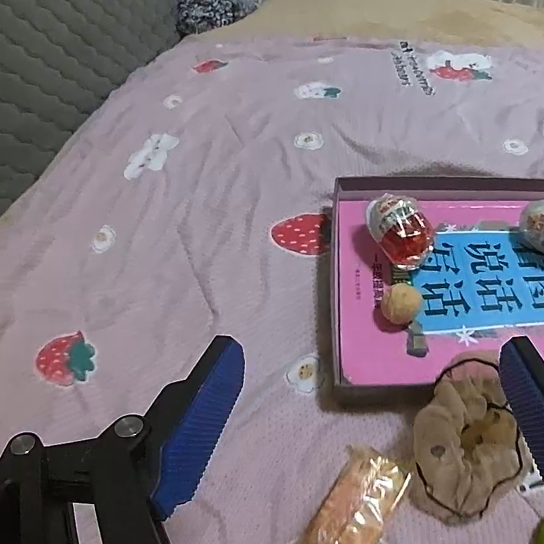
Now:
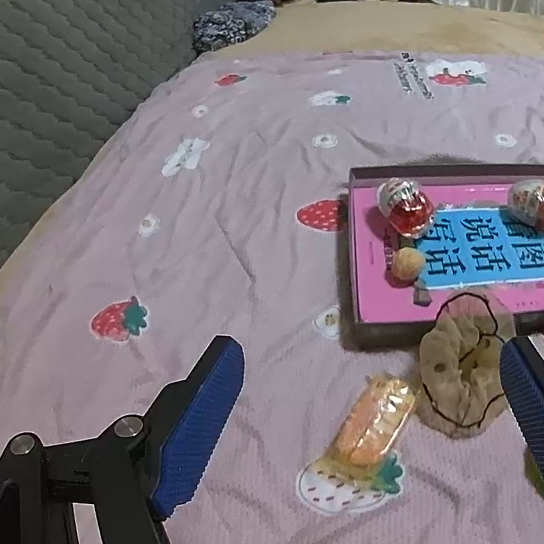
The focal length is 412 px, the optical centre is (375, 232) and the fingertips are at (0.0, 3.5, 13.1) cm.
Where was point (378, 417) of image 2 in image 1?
[361, 506]
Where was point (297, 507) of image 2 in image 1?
out of view
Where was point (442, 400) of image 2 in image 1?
[438, 485]
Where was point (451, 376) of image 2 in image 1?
[450, 458]
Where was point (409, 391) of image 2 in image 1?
[399, 472]
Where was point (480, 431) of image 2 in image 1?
[481, 518]
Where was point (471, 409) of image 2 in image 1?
[472, 494]
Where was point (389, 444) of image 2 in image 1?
[373, 537]
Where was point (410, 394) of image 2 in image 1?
[400, 477]
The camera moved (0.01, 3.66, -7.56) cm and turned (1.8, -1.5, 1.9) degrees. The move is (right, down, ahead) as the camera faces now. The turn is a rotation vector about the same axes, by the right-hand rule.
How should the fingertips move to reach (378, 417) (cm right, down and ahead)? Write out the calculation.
In image 1: (361, 506)
Lens distortion: too large to triangulate
Depth by eye ≈ 27.5 cm
Right of the camera ≈ 0.3 cm
Down from the camera ≈ 13.3 cm
From the fingertips = (right, down, depth) - fingertips = (0.3, 13.3, 27.5) - (0.0, 3.5, 13.1) = (0.3, 9.8, 14.4) cm
Between the fingers? no
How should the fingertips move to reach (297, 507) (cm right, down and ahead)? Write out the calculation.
In image 1: out of view, so can't triangulate
Depth by eye ≈ 23.7 cm
Right of the camera ≈ -5.4 cm
Down from the camera ≈ 19.2 cm
From the fingertips = (right, down, depth) - fingertips = (-5.4, 19.2, 23.7) - (0.0, 3.5, 13.1) = (-5.4, 15.7, 10.6) cm
Between the fingers? no
